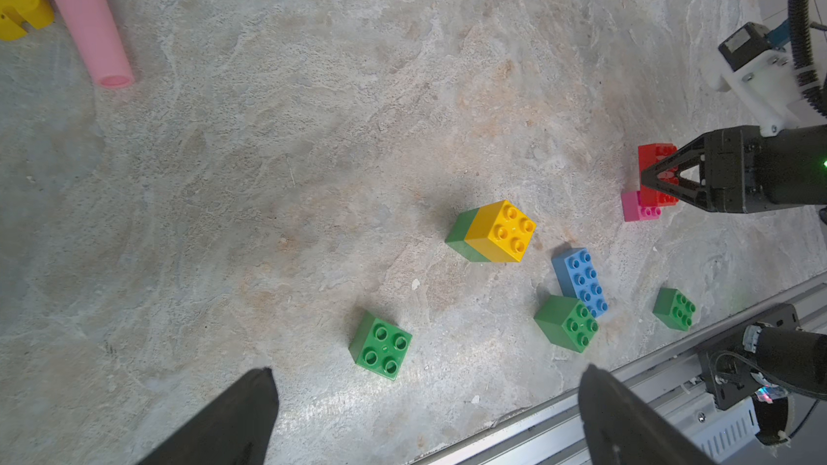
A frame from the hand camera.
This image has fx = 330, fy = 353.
> If this photo were rotated 90 degrees counterclockwise, would the blue brick at pixel (x=577, y=275) be below or above the green brick at pixel (x=381, y=343)?
above
> If the arm on the image's right takes whichever of the two is further right, which does it take, the green brick at pixel (x=381, y=343) or the blue brick at pixel (x=577, y=275)?
the blue brick
> Which way would a fan aimed from the yellow brick at pixel (x=502, y=228) at the small pink brick at pixel (x=636, y=214) push the air, left or right as seen by the camera?
right
> For a loop over y counting up from 0 in top-left-origin pixel coordinates, which is reached first, the green brick at pixel (x=381, y=343) or the small pink brick at pixel (x=636, y=214)?
the small pink brick
